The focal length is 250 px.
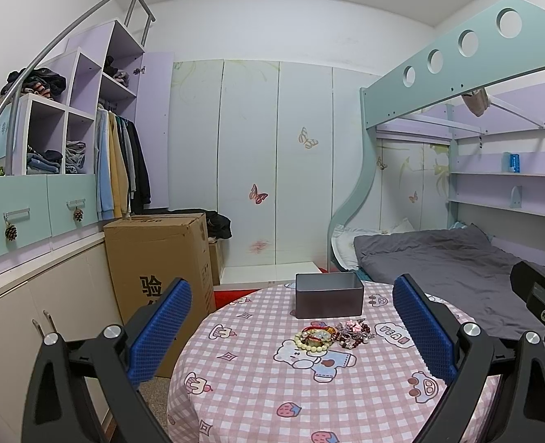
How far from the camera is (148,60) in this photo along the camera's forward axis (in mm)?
1364

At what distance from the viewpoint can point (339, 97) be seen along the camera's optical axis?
5.310 feet

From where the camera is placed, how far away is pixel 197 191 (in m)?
1.64

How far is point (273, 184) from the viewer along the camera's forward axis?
167.7cm

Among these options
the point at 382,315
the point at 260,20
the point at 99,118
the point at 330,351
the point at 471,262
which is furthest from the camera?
the point at 260,20

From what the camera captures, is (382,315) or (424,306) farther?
(382,315)

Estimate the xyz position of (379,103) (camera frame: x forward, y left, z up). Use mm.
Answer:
(1382, -671, 744)

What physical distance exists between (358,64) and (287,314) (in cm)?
188.0

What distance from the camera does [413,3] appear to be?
1302mm

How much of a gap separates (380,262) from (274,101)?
123.2 cm

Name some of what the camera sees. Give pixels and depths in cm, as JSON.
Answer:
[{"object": "grey cover", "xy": [447, 256], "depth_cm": 122.2}, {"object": "round table", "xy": [291, 424], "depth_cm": 23.6}, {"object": "cardboard box", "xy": [160, 256], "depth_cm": 97.0}, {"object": "open grey metal box", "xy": [329, 294], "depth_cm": 48.4}]

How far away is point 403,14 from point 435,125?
1.16 m

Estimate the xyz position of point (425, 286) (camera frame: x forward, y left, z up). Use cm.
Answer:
(96.8, -68.0, -30.5)

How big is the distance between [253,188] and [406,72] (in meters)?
1.19

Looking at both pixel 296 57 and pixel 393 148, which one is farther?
pixel 393 148

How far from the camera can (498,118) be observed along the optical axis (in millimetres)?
1155

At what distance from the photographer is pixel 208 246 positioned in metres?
1.26

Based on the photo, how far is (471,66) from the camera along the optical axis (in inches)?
23.30
